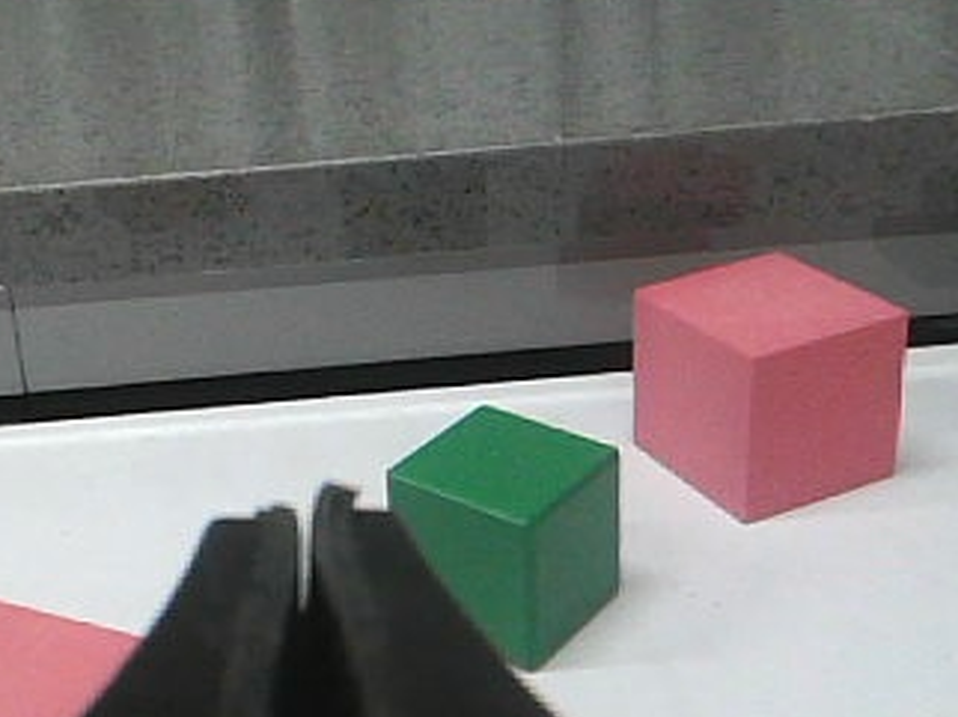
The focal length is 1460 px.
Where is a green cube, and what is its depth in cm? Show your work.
Location: (507, 501)
Endpoints: (458, 422), (597, 608)
Apparent span = √((597 − 458)² + (608 − 422)²) = 232 px
True span ≈ 6.5 cm
Depth = focal length × true span ÷ apparent span = 1460 × 6.5 ÷ 232 = 40.9 cm
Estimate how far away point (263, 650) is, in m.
0.089
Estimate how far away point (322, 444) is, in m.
0.528
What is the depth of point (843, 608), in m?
0.417
